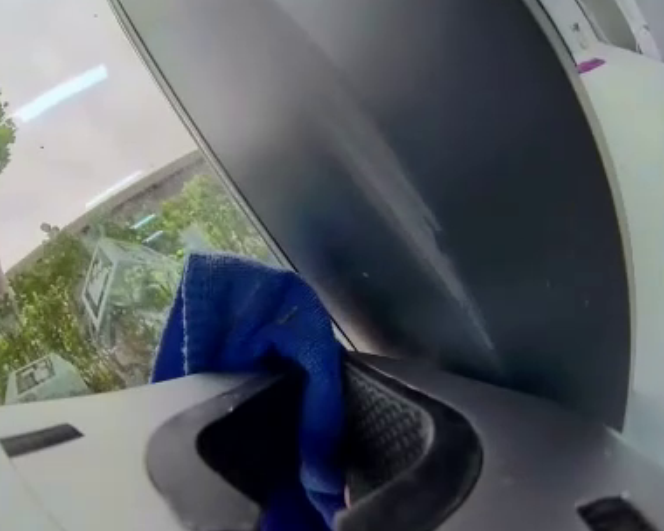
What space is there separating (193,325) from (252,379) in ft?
0.100

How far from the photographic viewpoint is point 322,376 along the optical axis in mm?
99

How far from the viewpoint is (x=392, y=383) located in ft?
0.274

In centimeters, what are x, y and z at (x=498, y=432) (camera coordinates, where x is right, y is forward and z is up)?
(3.8, 5.2, -4.0)

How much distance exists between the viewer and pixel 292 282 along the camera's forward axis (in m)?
0.102

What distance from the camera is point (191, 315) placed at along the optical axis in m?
0.093

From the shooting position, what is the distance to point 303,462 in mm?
101

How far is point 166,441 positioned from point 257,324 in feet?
0.175

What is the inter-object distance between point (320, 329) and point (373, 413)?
0.035 metres

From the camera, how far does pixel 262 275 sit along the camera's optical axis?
0.325 feet

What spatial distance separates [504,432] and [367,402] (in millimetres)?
48

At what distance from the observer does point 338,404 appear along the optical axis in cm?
10.0

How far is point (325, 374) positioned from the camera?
0.325ft

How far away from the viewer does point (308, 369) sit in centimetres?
9.9

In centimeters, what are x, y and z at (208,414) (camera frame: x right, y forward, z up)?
(-3.1, 6.3, -4.0)

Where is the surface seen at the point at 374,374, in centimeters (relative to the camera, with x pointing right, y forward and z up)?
(1.5, 9.0, -3.8)
